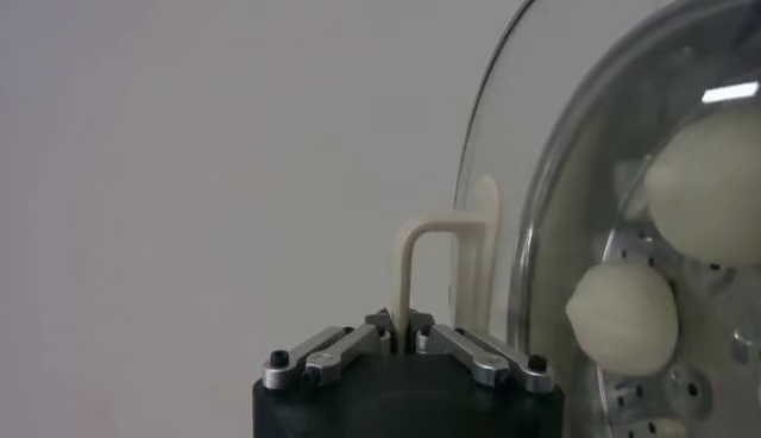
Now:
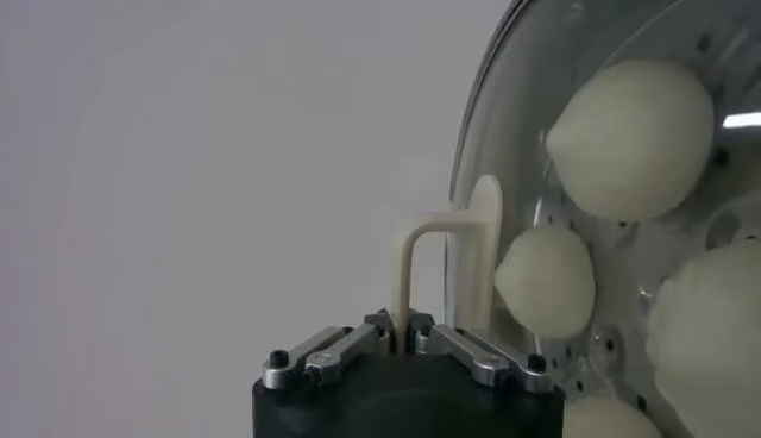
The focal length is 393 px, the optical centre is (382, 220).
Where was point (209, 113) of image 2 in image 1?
[280, 126]
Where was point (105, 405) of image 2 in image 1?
[157, 397]
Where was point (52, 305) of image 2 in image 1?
[120, 297]
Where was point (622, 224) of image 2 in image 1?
[714, 266]
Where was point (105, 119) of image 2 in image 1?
[184, 126]
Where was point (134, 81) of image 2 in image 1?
[214, 93]
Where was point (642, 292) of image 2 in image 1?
[738, 338]
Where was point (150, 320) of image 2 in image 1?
[206, 320]
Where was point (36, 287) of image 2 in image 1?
[107, 279]
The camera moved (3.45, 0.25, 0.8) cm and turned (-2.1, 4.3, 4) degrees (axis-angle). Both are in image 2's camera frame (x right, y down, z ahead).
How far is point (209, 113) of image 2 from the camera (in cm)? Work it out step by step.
Same point in image 1: (280, 126)
Lens distortion: small
With the camera's turn undone = (280, 126) rotated by (2.1, -4.3, -4) degrees = (240, 117)
Shift in x = 240 - 209 = 31 px
Pixels from centre = 240 - 382 = -142 px
Depth = (focal length * move right - pixels from centre * move ahead) / shift = (393 * 3.45 - (-142) * 0.8) / 31 = (1355.85 - (-113.6)) / 31 = 1469.45 / 31 = 47.4 cm
